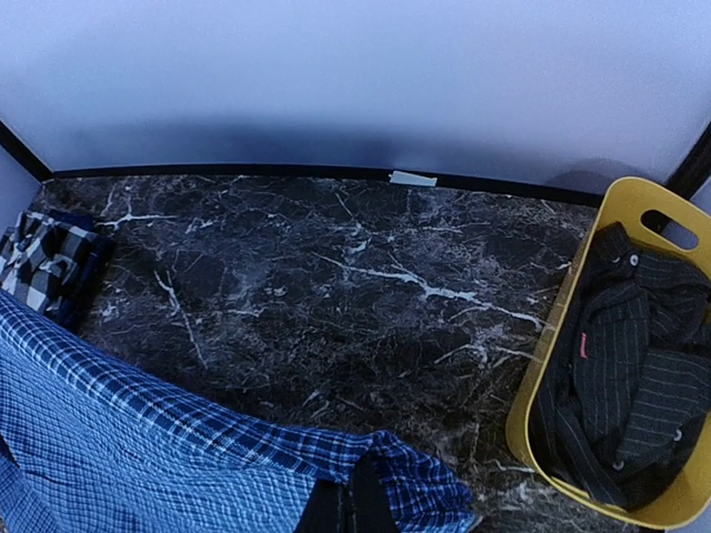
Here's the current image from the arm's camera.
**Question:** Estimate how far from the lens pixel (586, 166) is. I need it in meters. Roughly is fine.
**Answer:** 0.41 m

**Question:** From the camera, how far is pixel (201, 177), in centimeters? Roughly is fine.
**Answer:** 55 cm

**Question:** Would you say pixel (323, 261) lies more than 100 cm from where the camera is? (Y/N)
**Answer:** N

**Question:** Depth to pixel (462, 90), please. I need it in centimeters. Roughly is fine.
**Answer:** 37 cm

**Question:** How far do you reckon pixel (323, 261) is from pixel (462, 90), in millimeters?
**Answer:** 253 mm

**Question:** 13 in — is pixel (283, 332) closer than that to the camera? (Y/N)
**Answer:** N

